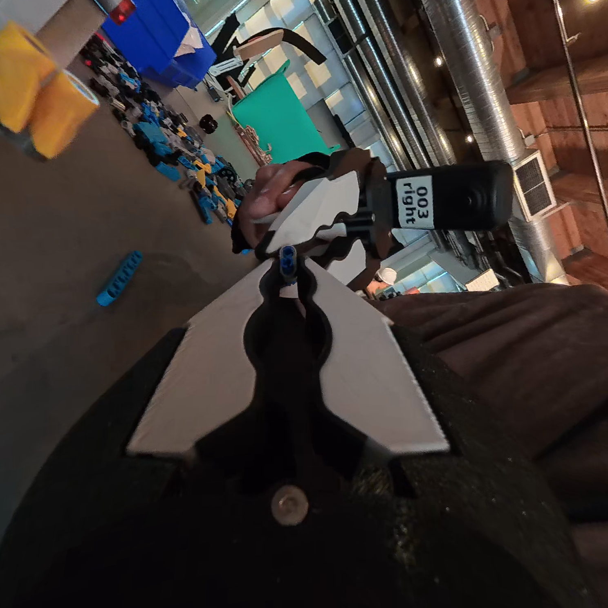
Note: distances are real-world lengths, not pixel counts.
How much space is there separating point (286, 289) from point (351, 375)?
0.084 meters

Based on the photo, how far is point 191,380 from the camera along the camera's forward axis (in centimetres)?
7.8

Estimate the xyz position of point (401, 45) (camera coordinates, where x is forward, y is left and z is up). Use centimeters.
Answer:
(432.5, -130.3, 347.7)

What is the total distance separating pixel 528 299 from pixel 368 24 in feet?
19.085

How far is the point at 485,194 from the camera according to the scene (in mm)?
213

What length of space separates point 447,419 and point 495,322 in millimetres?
396

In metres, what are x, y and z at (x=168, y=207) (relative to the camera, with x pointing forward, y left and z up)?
(0.310, 0.131, 0.094)

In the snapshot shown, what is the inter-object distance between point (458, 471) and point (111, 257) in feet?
0.689

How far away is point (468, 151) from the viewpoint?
15.416 feet

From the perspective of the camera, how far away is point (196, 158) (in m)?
0.455

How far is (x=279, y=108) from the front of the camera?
1340 millimetres

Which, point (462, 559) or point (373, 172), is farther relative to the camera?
point (373, 172)

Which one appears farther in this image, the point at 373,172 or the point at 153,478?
the point at 373,172

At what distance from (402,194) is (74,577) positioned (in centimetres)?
26.6

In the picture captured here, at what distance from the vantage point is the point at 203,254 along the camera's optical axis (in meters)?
0.322

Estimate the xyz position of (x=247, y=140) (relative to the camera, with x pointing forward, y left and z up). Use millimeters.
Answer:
(1184, 208, 606)

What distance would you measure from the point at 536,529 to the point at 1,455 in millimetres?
142

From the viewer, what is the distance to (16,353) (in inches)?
4.83

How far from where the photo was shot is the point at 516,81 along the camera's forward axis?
361.4 cm

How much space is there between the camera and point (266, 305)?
0.103 metres
